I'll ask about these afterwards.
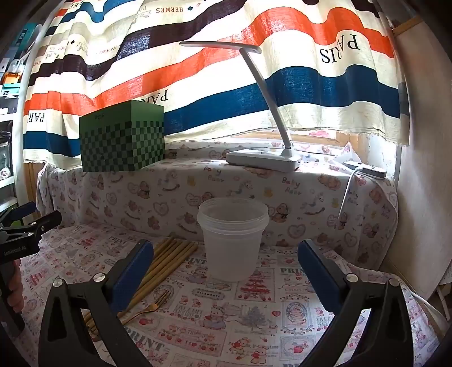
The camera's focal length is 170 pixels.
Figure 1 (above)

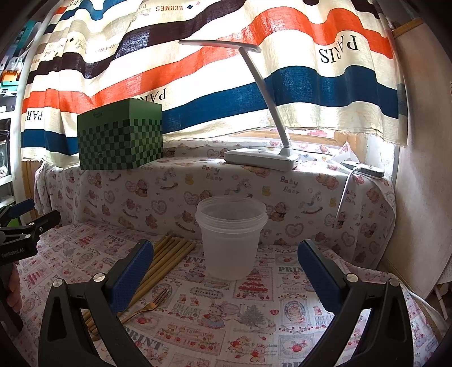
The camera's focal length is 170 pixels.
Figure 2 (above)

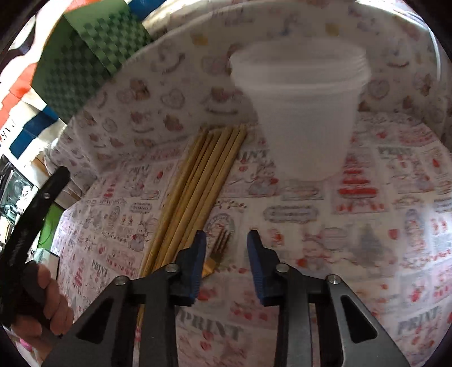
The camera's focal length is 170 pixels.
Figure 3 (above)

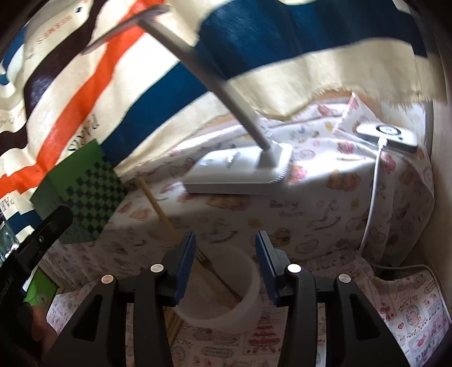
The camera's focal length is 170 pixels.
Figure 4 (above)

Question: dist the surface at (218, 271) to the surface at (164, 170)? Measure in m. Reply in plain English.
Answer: The 3D distance between the surface at (218, 271) and the surface at (164, 170) comes to 0.191 meters.

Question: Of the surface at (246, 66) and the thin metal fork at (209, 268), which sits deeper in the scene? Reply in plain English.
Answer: Between the surface at (246, 66) and the thin metal fork at (209, 268), the greater distance from the camera belongs to the thin metal fork at (209, 268).

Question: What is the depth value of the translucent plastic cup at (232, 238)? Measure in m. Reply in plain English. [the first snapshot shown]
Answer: The image puts the translucent plastic cup at (232, 238) at a depth of 0.198 meters.

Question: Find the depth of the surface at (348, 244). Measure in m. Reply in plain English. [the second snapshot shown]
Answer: The distance between the lens and the surface at (348, 244) is 0.278 meters.

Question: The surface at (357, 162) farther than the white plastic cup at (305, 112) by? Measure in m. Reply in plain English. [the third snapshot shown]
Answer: Seen from the camera, the surface at (357, 162) lies further off than the white plastic cup at (305, 112) by about 0.047 meters.

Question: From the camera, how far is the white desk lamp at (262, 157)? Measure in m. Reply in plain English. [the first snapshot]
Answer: The camera sees the white desk lamp at (262, 157) at a depth of 0.282 meters.

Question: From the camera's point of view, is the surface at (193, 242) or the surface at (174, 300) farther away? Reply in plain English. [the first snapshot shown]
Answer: Checking the surface at (174, 300) against the surface at (193, 242), the farther from the camera turns out to be the surface at (193, 242).

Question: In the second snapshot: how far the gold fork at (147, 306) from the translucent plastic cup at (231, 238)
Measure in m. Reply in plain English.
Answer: The translucent plastic cup at (231, 238) lies at a distance from the gold fork at (147, 306) of about 0.142 meters.

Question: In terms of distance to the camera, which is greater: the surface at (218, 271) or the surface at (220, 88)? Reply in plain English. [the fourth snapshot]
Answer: Between the surface at (218, 271) and the surface at (220, 88), the one lying at greater depth is the surface at (218, 271).

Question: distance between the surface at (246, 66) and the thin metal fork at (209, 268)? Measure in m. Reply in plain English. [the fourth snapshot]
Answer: The real-world distance between the surface at (246, 66) and the thin metal fork at (209, 268) is approximately 0.205 meters.

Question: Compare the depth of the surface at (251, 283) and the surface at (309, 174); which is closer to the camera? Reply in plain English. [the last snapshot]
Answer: Looking at the surface at (251, 283) and the surface at (309, 174), what sits nearer the lens is the surface at (251, 283).

